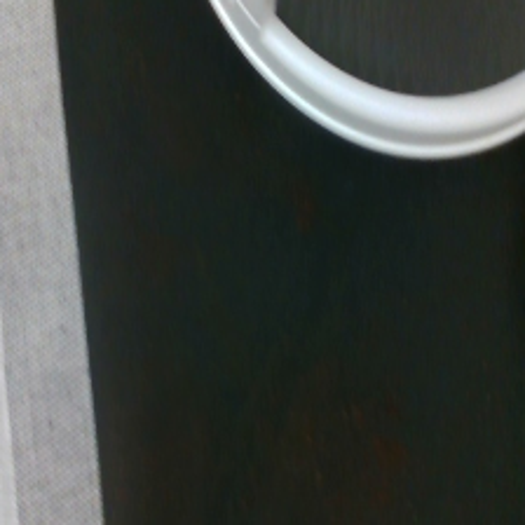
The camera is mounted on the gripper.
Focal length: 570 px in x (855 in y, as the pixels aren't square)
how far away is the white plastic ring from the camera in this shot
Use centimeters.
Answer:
31.5
